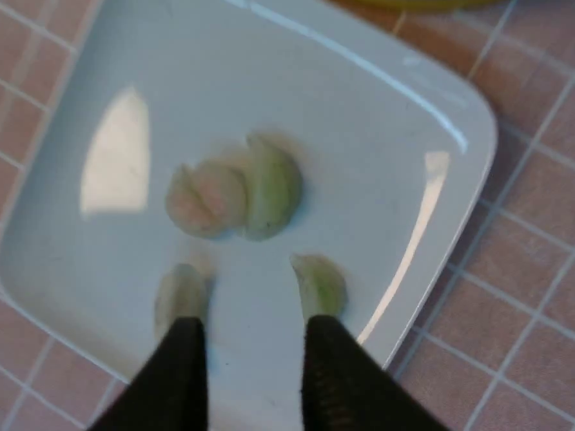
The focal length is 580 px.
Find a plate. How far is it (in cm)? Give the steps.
Position in the image: (195, 64)
Edges: (58, 106), (425, 297)
Span in the image = √((425 − 58)² + (297 − 106)²) = 414 px
Physical span ≈ 24.8 cm
Depth = focal length × physical span / span in the image = 580 × 24.8 / 414 = 34.7 cm
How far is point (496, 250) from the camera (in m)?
0.339
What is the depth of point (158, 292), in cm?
36.3
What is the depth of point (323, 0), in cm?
32.8
